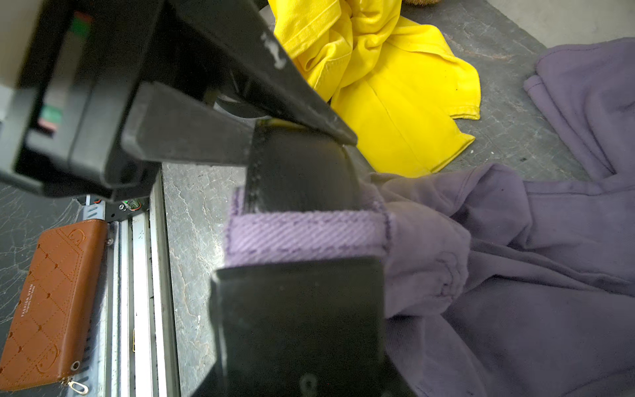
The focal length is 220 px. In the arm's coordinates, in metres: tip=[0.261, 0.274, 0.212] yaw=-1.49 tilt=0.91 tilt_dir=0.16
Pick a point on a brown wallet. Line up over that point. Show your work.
Brown wallet: pixel (45, 345)
Spot straight below the gripper: (323, 317)
Error right in the picture ≈ -0.346 m
Error up in the picture ≈ -0.032 m
Picture right, in the arm's axes = (cos(yaw), sin(yaw)) = (cos(-1.49), sin(-1.49)) = (0.081, -0.997)
Picture up, in the arm's axes = (-sin(yaw), cos(yaw)) = (0.997, 0.081)
Move = error right × picture right + error up × picture up = -0.346 × (0.081, -0.997) + (-0.032) × (0.997, 0.081) = (-0.060, 0.342) m
New position = tip + move = (0.261, 0.274) + (-0.060, 0.342) = (0.201, 0.616) m
Length of the move = √((-0.060)² + 0.342²) = 0.347 m
Lined up before the move (within 0.02 m)? 0.347 ≥ 0.02, so no
